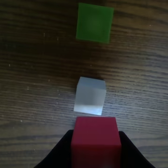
- ok so the red cube at column 95, row 133 and the green cube at column 94, row 23, which one is further away from the camera in this shot
- The more distant is the green cube.
- How far is the whitish translucent cube at column 89, row 95 beyond the spot at column 101, row 152 as seen from the camera, in centimetres? Roughly is fine.
- 6 cm behind.
- what is distance of the spot at column 27, row 135 to the camera
Answer in centimetres. Roughly is fine.
- Its depth is about 18 cm.
